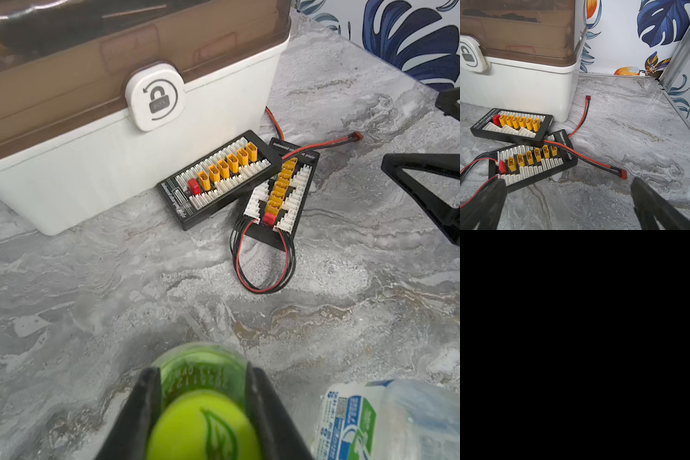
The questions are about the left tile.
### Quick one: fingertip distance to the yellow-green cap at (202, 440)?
about 3.0 cm

